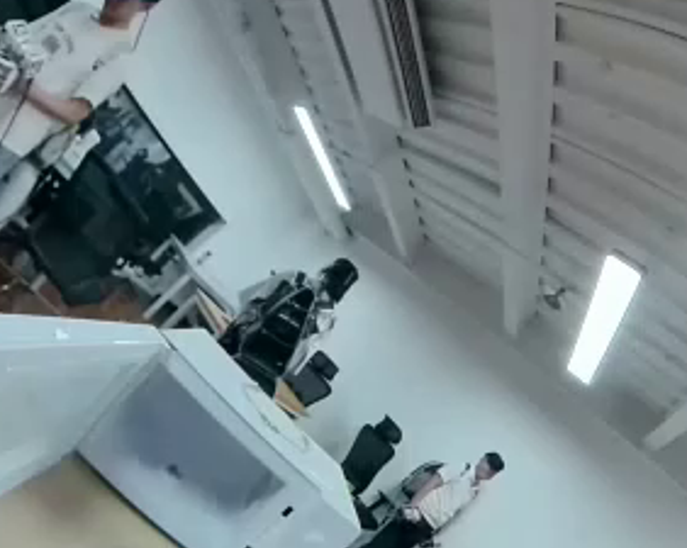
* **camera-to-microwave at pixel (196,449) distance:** 0.8 meters
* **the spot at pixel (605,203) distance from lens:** 2.0 meters
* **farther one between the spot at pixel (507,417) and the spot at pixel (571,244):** the spot at pixel (507,417)
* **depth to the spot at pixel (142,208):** 4.2 meters
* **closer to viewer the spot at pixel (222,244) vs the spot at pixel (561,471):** the spot at pixel (561,471)
